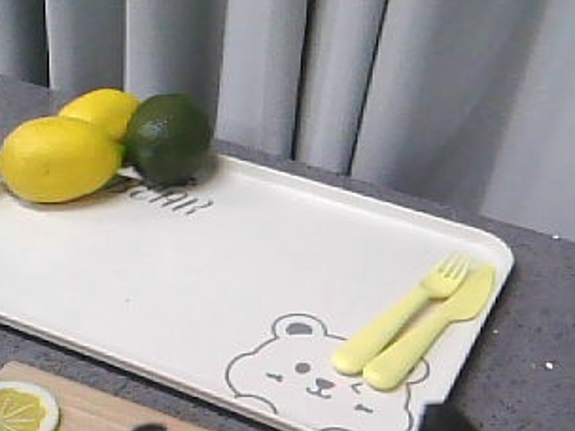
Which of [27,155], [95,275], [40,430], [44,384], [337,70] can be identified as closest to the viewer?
[40,430]

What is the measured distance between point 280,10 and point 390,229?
0.196 meters

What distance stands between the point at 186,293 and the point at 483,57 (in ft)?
1.029

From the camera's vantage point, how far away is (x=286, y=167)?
0.790m

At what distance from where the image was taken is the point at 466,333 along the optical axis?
1.963 ft

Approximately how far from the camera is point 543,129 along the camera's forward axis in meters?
0.757

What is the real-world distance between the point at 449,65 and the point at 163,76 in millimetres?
261

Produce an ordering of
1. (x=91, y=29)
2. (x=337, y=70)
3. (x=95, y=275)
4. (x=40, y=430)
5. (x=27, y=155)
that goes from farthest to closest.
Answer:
(x=91, y=29) > (x=337, y=70) > (x=27, y=155) > (x=95, y=275) > (x=40, y=430)

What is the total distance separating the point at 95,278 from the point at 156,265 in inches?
1.69

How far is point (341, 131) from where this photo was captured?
2.560ft

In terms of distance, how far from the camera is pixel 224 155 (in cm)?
79.7

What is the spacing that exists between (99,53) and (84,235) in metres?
0.288

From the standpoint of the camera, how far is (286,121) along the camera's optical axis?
80.1cm

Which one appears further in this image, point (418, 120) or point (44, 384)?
point (418, 120)

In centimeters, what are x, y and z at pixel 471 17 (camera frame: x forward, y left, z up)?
(72.0, -14.2, 15.2)

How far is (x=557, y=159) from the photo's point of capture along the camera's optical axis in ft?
2.466

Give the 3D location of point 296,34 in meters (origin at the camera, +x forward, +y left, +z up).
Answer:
(0.758, -0.007, 0.147)

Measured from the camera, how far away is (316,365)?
1.838ft

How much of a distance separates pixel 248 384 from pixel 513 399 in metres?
0.159

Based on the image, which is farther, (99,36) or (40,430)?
(99,36)

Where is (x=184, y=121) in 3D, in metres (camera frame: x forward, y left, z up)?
(0.711, 0.079, 0.071)

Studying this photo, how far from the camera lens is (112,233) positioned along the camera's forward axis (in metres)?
0.671

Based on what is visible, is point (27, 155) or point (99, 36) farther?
point (99, 36)
